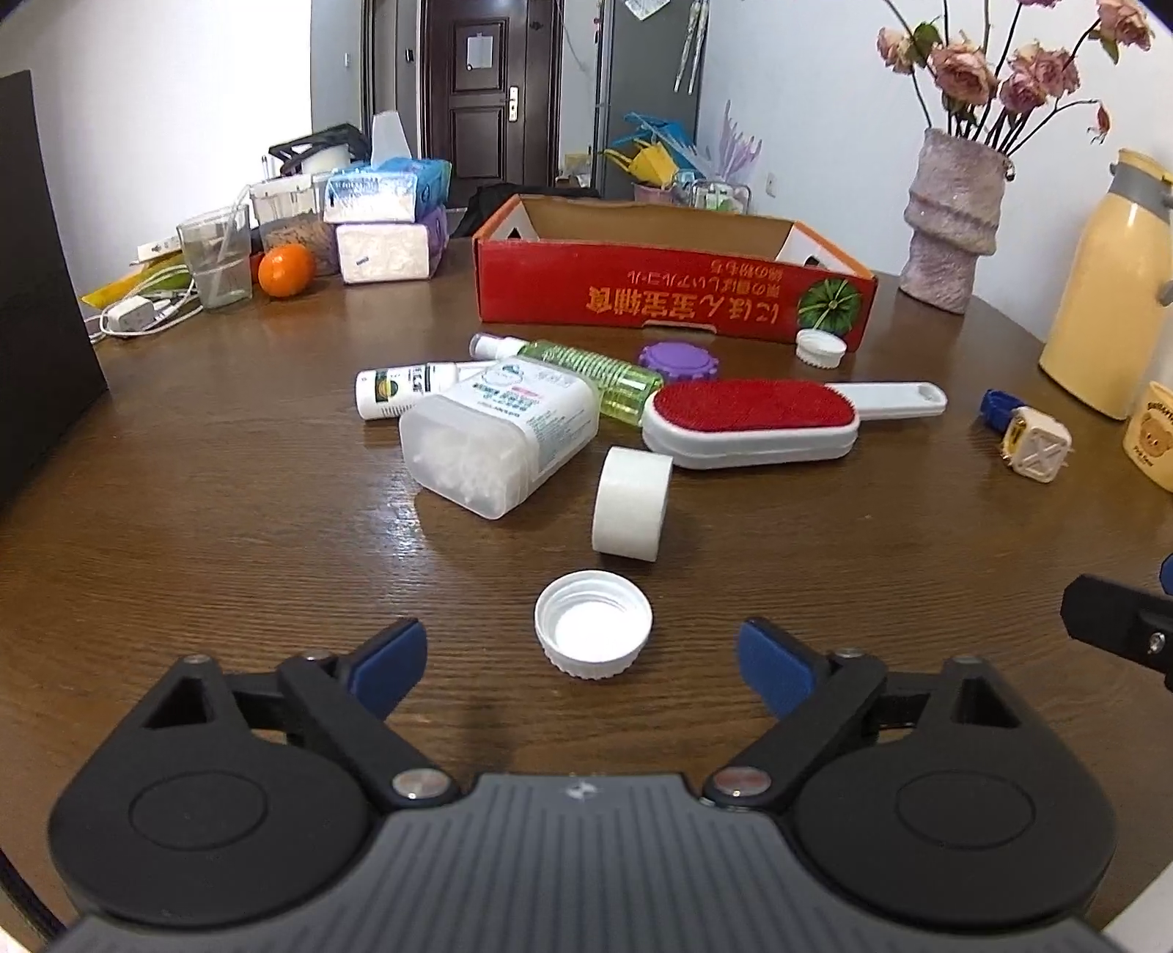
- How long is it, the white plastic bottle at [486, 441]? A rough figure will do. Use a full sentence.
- The longest measurement of the white plastic bottle at [486, 441] is around 9 cm.
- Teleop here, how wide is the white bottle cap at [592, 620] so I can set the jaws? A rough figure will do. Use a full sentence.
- Width-wise, the white bottle cap at [592, 620] comes in at 4 cm.
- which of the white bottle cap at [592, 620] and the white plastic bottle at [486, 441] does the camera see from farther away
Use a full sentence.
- For the white bottle cap at [592, 620] versus the white plastic bottle at [486, 441], the deeper object is the white plastic bottle.
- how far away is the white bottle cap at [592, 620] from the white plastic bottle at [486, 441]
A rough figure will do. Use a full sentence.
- The straight-line distance between the white plastic bottle at [486, 441] and the white bottle cap at [592, 620] is 9 cm.
